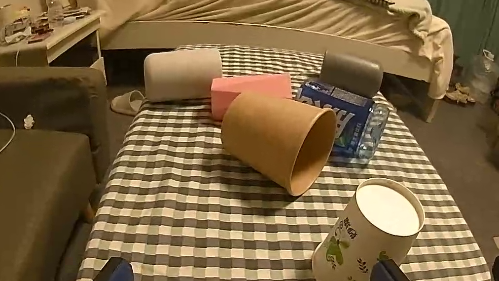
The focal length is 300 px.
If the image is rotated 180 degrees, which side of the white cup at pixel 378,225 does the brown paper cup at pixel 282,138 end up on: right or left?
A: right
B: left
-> A
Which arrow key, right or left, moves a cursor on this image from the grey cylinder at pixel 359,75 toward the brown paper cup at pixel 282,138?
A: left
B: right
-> A
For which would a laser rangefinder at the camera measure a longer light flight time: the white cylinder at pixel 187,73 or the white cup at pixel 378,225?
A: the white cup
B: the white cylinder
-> B
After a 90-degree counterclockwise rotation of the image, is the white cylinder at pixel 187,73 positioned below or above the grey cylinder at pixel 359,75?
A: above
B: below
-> B
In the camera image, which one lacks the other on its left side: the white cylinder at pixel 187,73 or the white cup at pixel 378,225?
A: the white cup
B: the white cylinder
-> B
